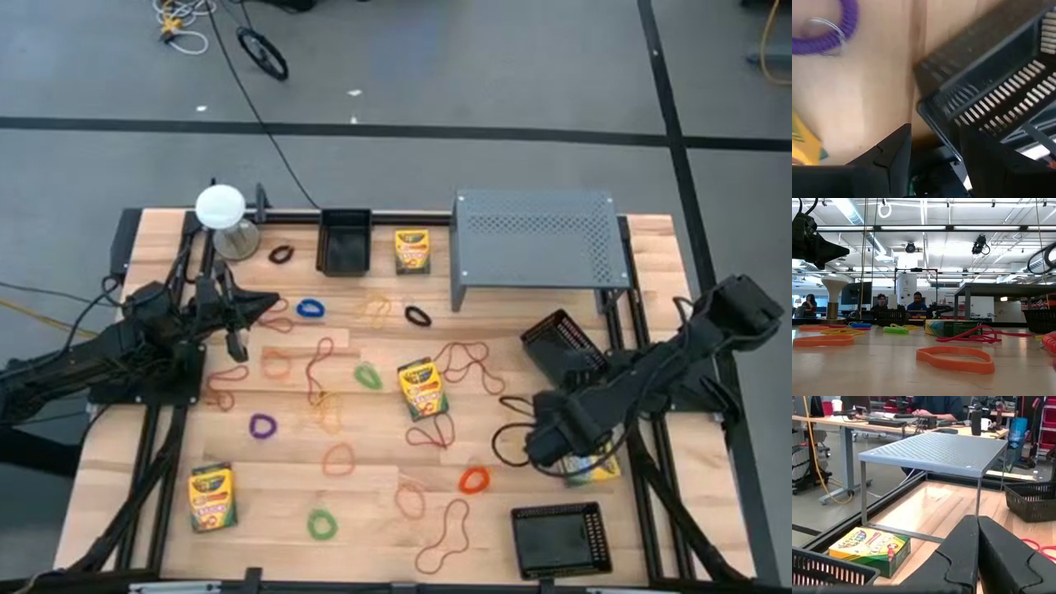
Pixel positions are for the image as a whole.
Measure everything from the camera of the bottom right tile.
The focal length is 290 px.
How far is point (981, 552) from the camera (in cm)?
8.9
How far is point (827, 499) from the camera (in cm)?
263.4
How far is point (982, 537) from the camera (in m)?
0.089
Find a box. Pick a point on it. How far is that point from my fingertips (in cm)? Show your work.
Where the fingertips would meet: pixel (978, 531), depth ≈ 11.0 cm
Box: pixel (868, 544), depth ≈ 42.1 cm
Ahead = object depth − fingertip depth = 42.1 − 11.0 = 31.1 cm
Right of the fingertips ≈ -13.0 cm
Down from the fingertips ≈ 7.4 cm
Straight-line distance = √(ahead² + right² + down²) = √(31.1² + (-13.0)² + 7.4²) = 34.5 cm
